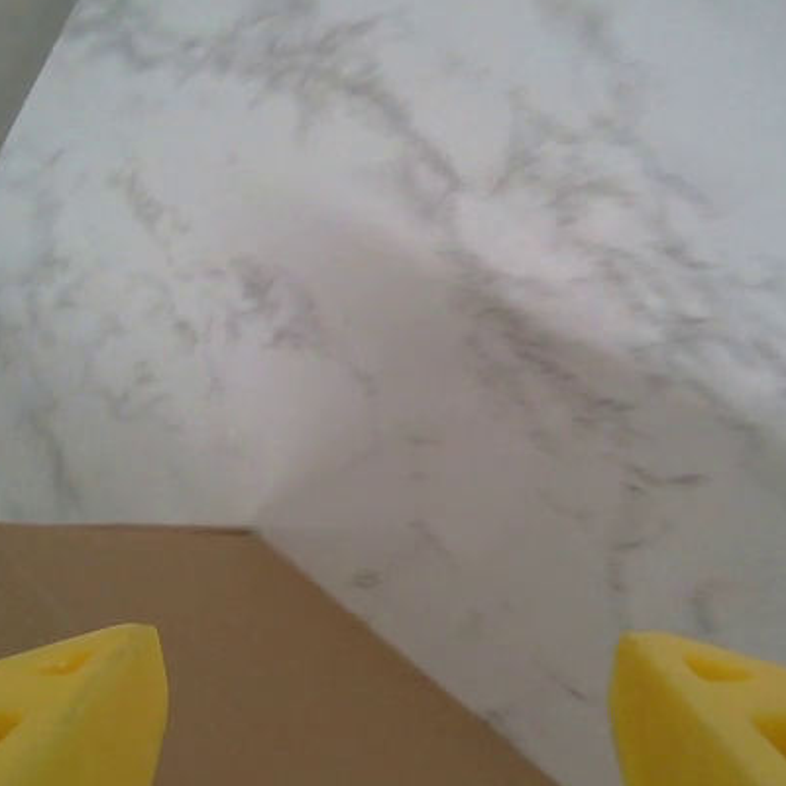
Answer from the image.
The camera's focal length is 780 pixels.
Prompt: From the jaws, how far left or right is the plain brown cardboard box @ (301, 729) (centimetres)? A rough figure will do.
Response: 3 centimetres to the left

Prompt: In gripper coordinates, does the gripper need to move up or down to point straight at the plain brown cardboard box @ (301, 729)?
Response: down

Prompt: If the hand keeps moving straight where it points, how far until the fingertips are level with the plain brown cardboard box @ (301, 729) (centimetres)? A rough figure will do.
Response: ~11 centimetres

